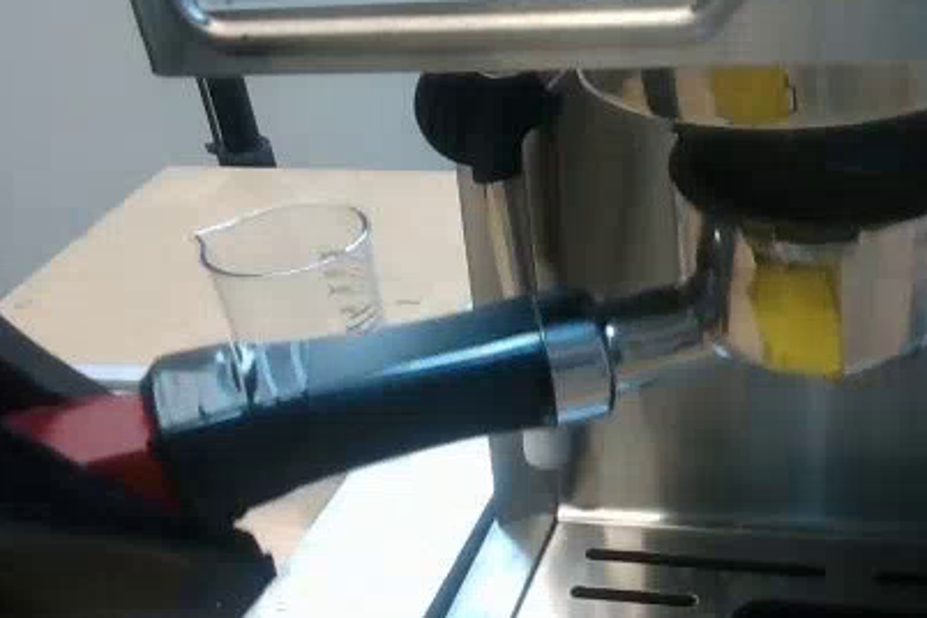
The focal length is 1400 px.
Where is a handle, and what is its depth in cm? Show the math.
Pixel: (254, 420)
Edges: (156, 446), (550, 367)
Apparent size = √((550 − 156)² + (446 − 367)²) = 402 px
Actual size ≈ 7.1 cm
Depth = focal length × actual size ÷ apparent size = 1400 × 7.1 ÷ 402 = 24.7 cm
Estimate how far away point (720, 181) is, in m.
0.257
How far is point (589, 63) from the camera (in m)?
0.209
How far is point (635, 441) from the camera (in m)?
0.384
